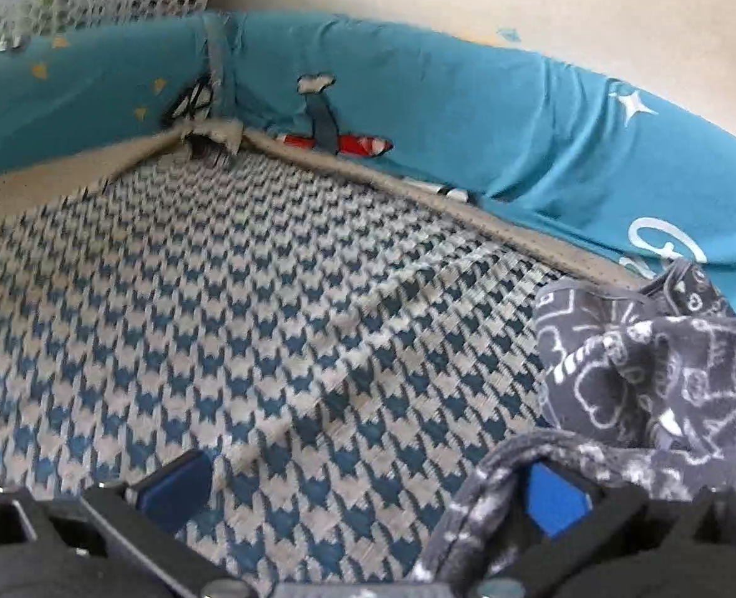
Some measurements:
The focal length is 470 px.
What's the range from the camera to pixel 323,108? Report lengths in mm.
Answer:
495 millimetres
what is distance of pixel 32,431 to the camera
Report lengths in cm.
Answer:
17.9 centimetres
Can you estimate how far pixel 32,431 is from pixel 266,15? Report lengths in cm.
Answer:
55.8 centimetres
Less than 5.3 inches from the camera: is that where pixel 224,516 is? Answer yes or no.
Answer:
No
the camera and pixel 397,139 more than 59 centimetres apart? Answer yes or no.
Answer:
No
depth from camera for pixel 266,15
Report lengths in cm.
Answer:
52.2 centimetres
